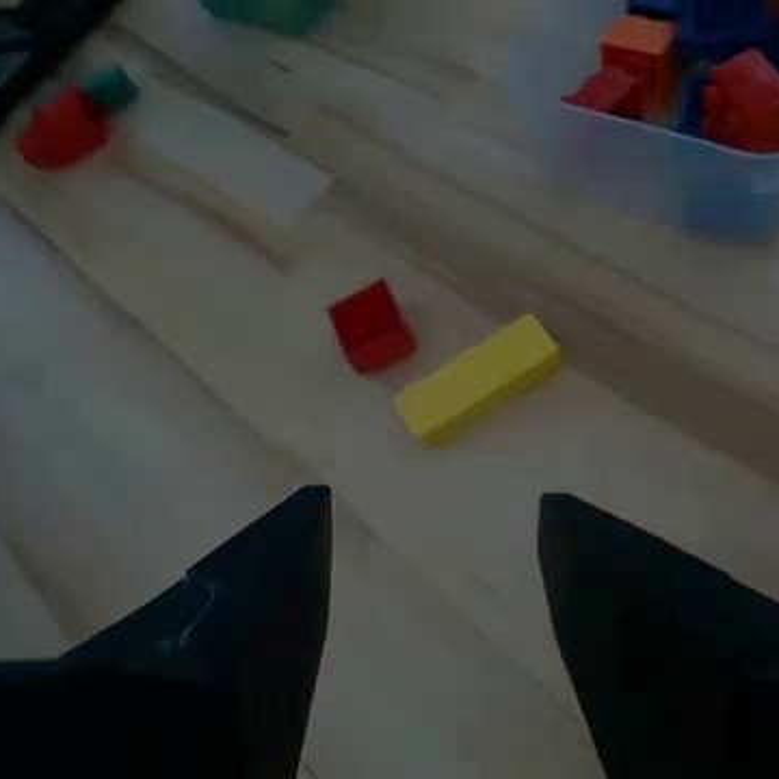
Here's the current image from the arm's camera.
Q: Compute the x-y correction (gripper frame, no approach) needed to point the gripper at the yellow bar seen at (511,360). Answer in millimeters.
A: right: 47 millimeters, down: 38 millimeters
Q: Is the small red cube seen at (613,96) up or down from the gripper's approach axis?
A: up
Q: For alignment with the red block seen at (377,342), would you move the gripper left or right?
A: left
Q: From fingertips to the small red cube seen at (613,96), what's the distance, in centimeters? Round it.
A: about 28 centimeters
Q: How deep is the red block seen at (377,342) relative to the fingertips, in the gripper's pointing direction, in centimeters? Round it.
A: about 22 centimeters
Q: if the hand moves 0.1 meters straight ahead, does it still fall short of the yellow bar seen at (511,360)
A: yes
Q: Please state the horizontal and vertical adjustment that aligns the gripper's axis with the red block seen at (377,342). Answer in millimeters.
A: left: 11 millimeters, down: 36 millimeters
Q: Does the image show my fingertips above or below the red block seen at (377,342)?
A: below
